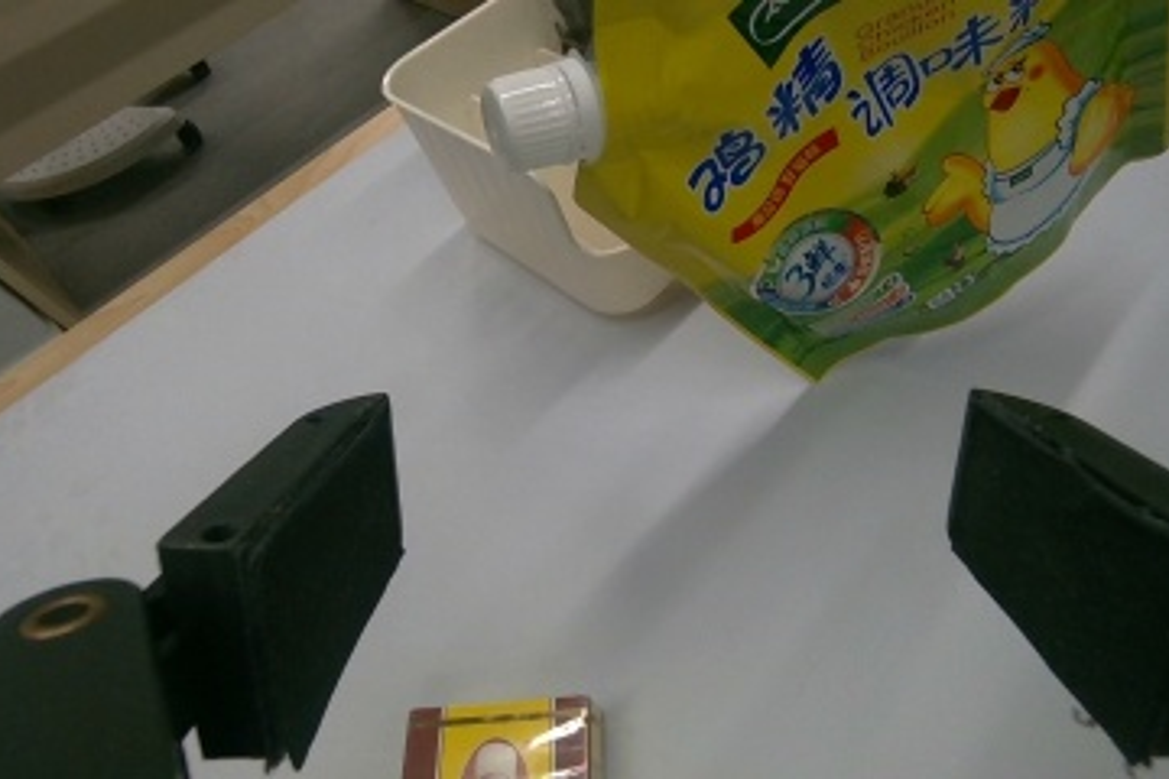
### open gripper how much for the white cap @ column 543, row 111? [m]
About 0.024 meters across.

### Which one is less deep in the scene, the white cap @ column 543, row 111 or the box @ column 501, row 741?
The closer one is the white cap.

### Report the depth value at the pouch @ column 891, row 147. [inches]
About 7.1 inches.

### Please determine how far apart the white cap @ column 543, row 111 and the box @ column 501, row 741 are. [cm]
About 17.8 centimeters apart.

